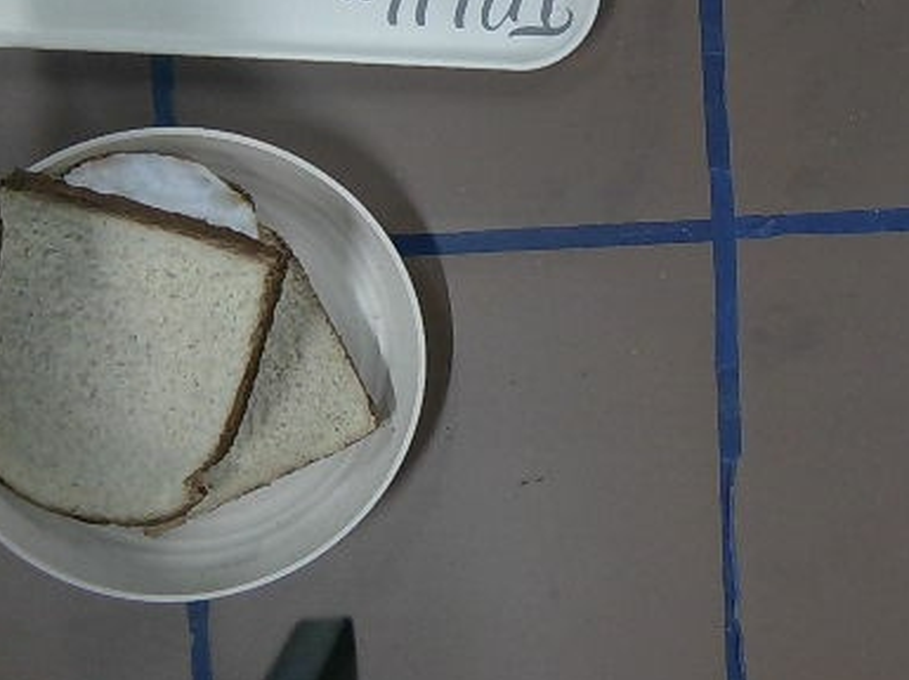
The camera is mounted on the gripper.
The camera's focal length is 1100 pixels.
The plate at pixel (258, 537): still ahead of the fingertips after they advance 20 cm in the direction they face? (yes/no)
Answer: yes
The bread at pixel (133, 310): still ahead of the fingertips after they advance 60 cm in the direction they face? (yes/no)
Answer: no
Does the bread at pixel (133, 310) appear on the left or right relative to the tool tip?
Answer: left
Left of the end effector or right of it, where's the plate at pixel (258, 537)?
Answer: left
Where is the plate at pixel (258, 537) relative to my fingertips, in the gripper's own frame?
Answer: 16.2 cm left / 10.5 cm down / 30.5 cm forward
